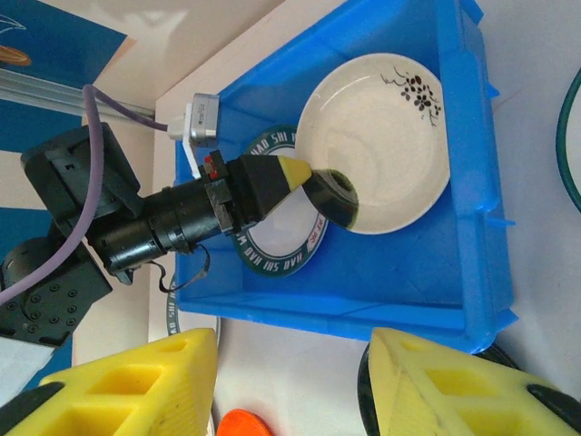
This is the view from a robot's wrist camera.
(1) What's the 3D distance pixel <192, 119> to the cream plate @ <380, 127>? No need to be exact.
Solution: It's about 17 cm.
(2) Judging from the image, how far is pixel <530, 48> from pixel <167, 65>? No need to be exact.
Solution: They're about 58 cm apart.
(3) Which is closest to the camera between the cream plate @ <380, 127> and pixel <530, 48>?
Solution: Pixel <530, 48> is closest.
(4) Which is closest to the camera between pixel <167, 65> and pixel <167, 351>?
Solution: Pixel <167, 351> sits closer.
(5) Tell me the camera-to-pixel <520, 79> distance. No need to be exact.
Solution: Close to 26 cm.
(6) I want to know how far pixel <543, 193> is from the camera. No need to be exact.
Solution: Pixel <543, 193> sits about 24 cm away.
